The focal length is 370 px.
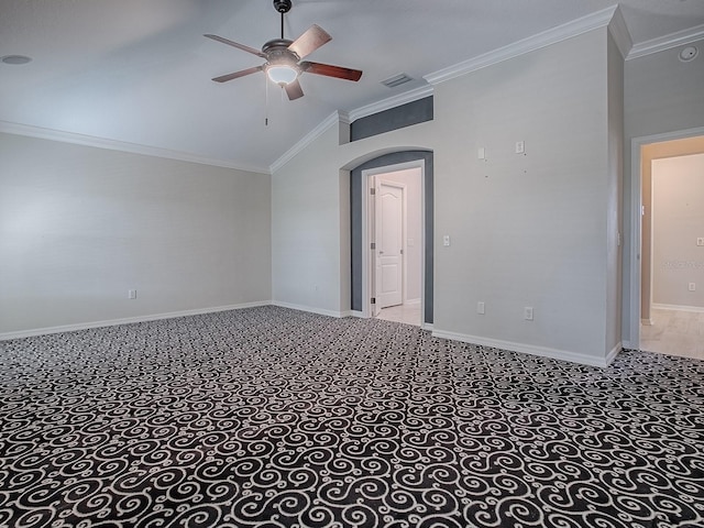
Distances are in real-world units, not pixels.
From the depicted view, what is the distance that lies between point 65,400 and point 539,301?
4214 mm

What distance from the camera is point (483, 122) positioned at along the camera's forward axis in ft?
13.6

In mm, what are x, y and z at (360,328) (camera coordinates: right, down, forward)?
(115, 897, 5172)

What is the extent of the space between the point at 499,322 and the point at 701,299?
4.51m

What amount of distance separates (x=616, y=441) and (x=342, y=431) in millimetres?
1576

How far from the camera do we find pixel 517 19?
3.45 meters

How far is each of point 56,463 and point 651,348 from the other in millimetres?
5220

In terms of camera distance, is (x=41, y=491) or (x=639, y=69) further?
(x=639, y=69)

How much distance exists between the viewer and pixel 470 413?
2496mm

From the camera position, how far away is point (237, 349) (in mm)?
4109

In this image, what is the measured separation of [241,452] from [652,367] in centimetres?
361

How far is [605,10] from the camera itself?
326 cm

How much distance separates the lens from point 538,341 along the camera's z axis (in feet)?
12.5

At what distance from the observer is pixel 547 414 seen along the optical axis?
8.13ft

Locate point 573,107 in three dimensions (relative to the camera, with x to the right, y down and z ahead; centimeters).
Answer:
(212, -150, 355)

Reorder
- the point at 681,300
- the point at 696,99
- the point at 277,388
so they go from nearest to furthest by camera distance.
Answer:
the point at 277,388 → the point at 696,99 → the point at 681,300

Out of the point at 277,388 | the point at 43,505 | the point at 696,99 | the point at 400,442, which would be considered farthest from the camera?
the point at 696,99

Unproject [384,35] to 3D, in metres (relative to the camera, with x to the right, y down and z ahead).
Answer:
(0.33, -2.32, 3.77)

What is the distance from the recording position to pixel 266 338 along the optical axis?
4.60 metres

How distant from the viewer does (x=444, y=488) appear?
1.73 meters

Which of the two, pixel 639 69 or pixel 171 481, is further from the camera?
pixel 639 69

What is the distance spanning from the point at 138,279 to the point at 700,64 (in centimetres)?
723

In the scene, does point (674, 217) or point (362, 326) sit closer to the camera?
point (362, 326)
